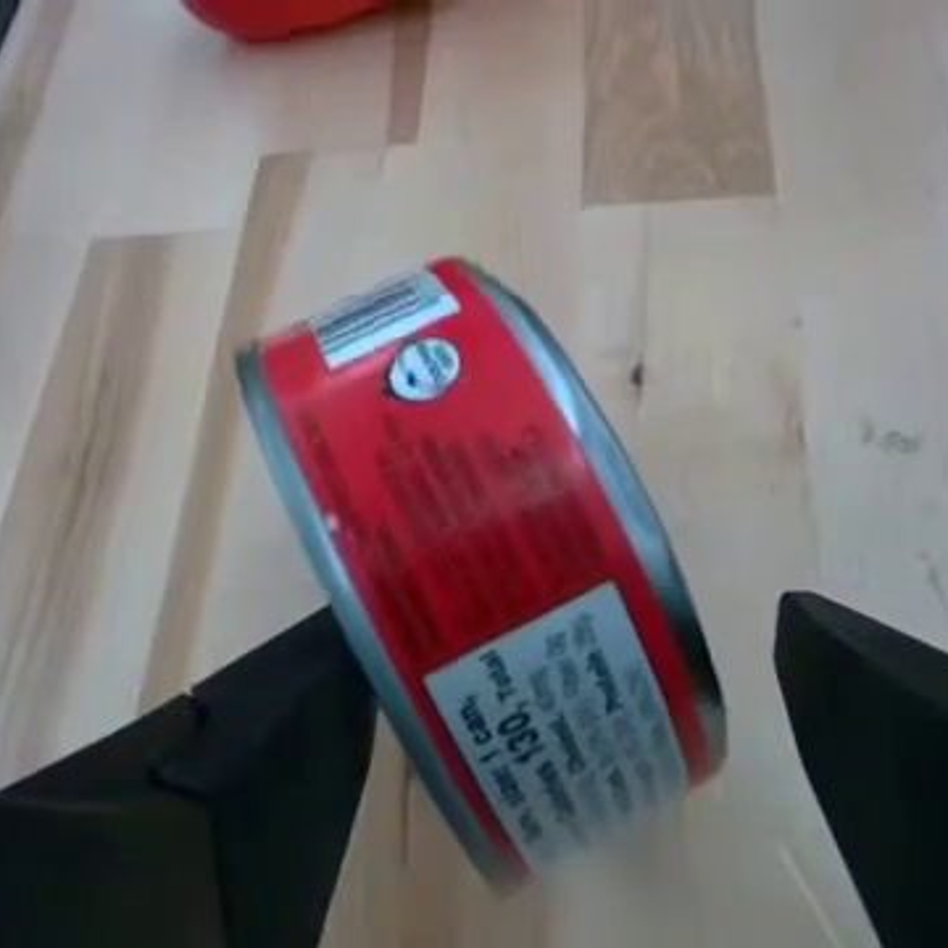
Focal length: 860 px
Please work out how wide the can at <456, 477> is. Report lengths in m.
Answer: The breadth of the can at <456, 477> is about 0.034 m.
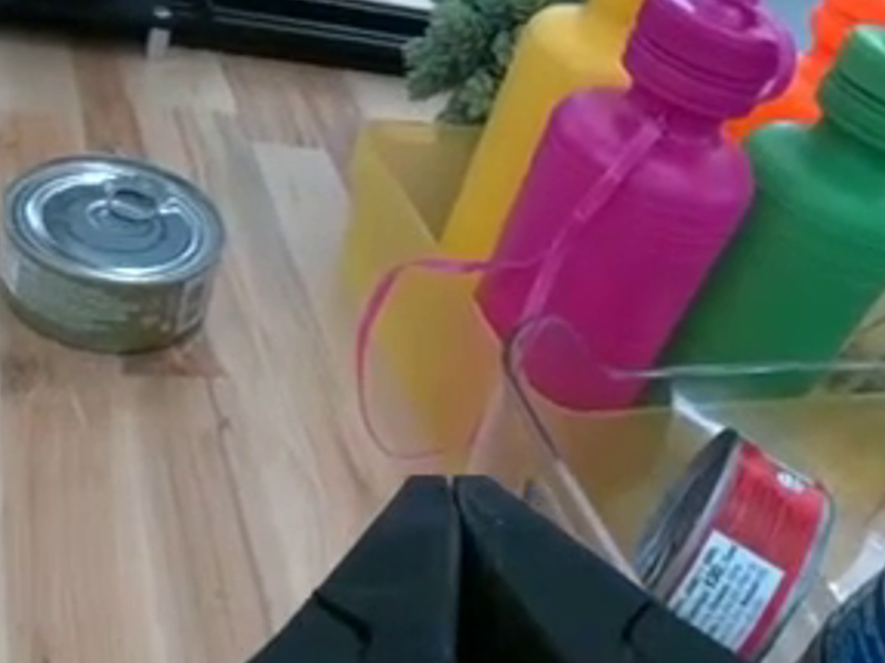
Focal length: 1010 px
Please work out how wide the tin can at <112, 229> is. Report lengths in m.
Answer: The breadth of the tin can at <112, 229> is about 0.078 m.
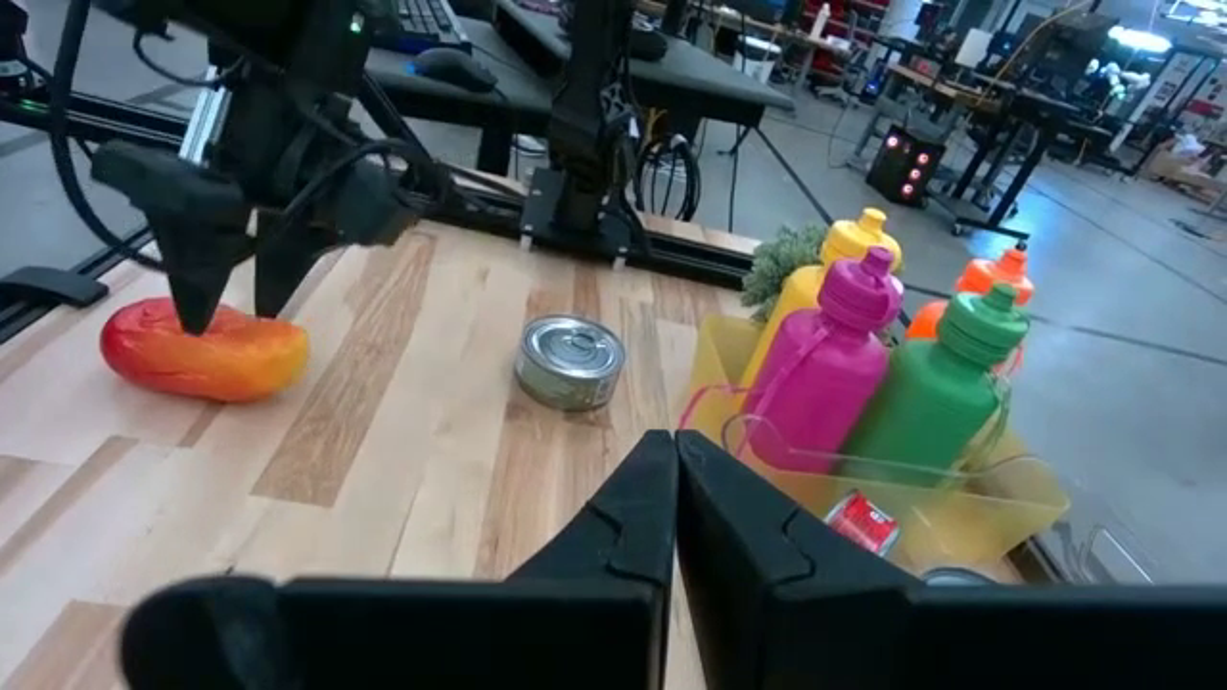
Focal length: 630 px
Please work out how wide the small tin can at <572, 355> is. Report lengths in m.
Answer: The breadth of the small tin can at <572, 355> is about 0.077 m.
